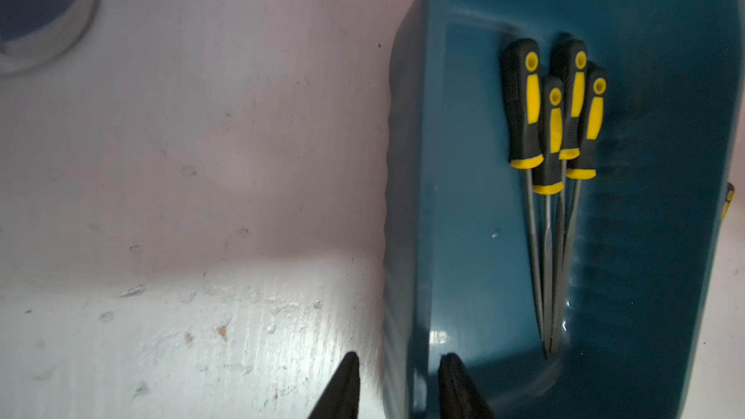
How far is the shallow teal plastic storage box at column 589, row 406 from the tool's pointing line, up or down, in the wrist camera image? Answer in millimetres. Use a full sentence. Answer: In tool coordinates, the vertical delta from the gripper's pointing axis to the shallow teal plastic storage box is 91 millimetres down.
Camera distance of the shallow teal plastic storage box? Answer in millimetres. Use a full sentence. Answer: From the lens, the shallow teal plastic storage box is about 172 millimetres away.
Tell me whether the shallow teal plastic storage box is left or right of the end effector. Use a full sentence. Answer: Measured against the claw, the shallow teal plastic storage box lies right.
